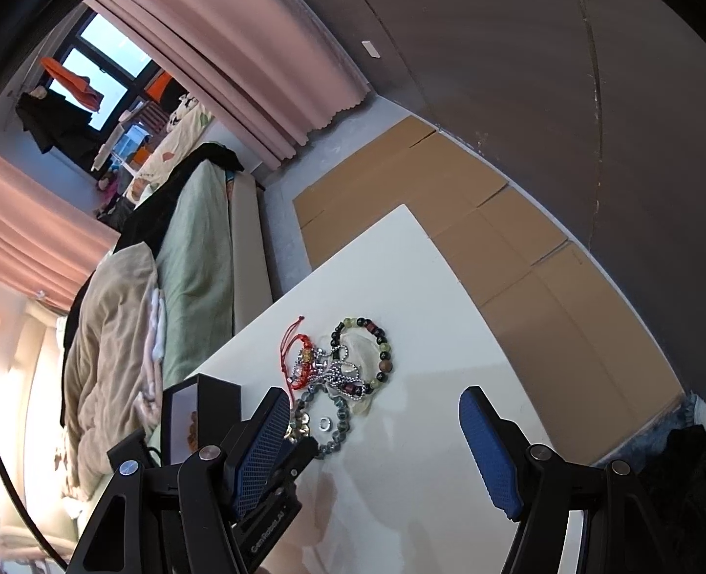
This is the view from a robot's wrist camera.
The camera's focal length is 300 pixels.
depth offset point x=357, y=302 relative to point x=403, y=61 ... -0.522 meters
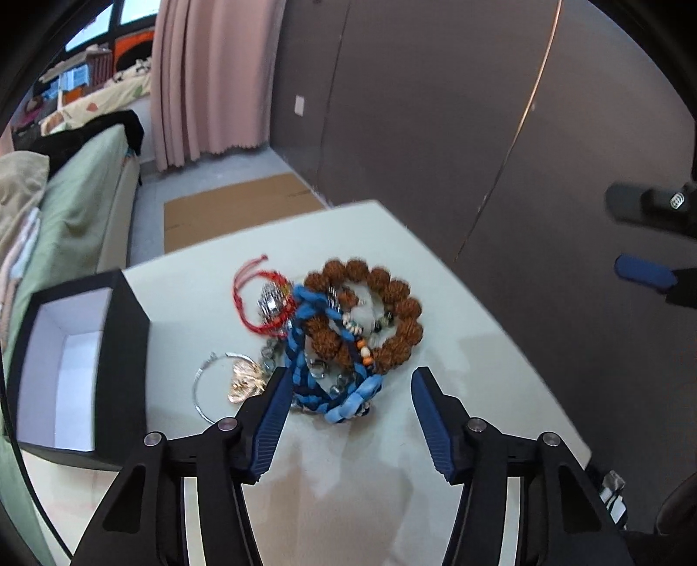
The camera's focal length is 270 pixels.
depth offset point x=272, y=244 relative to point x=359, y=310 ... 0.064 meters
